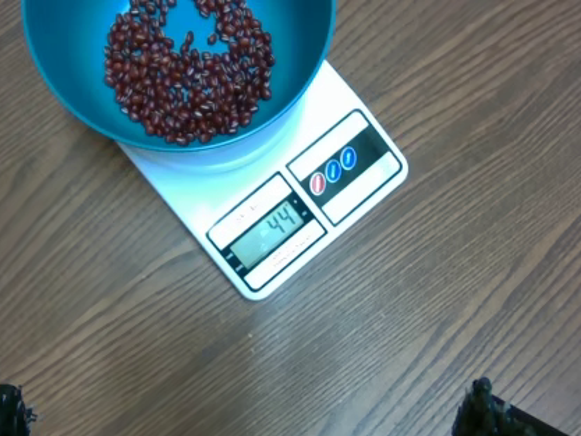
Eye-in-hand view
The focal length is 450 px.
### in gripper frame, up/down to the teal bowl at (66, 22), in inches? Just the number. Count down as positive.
-3.0

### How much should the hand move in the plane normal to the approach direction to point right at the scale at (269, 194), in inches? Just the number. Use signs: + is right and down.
[0.6, 1.2]

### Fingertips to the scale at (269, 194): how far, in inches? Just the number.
9.1

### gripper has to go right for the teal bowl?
no

